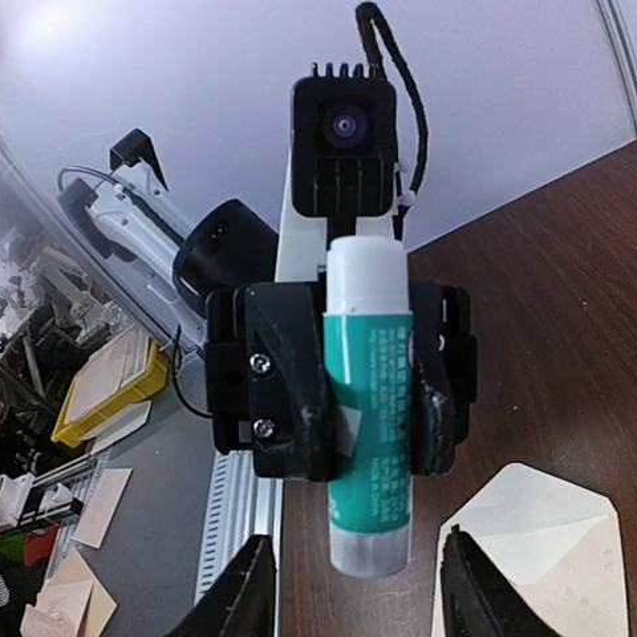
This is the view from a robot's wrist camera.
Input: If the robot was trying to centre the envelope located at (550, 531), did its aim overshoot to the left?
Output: Yes
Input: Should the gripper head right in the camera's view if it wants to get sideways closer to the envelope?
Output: Yes
